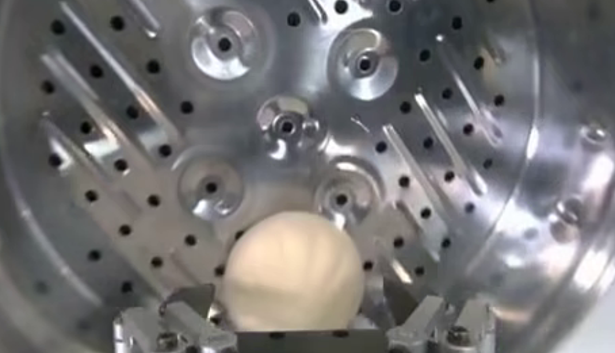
What depth would a depth sensor at the camera report for the bun? Use a full sentence. -> The depth of the bun is 0.233 m.
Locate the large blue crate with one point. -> The camera can't see the large blue crate from here.
Point to the perforated tray. -> [300, 76]
Is the spot at [278, 340] or is the spot at [350, 2] the farther one from the camera? Use a full sentence. -> Depth comparison of the spot at [278, 340] and the spot at [350, 2]: the farther is the spot at [350, 2].
